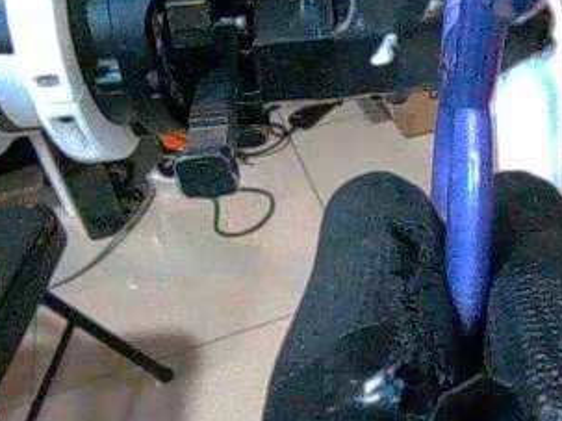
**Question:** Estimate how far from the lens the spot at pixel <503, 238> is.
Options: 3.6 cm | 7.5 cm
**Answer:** 7.5 cm

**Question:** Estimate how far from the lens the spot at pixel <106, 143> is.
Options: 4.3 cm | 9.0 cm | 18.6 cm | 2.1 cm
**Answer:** 18.6 cm

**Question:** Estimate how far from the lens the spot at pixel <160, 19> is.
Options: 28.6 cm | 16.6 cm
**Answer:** 16.6 cm

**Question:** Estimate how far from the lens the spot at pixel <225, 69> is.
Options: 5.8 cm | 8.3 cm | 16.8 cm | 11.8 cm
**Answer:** 16.8 cm

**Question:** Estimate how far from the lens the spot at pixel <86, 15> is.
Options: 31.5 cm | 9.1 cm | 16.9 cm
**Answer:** 16.9 cm

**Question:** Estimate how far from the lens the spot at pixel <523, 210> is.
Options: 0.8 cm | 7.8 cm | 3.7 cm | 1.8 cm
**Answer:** 7.8 cm

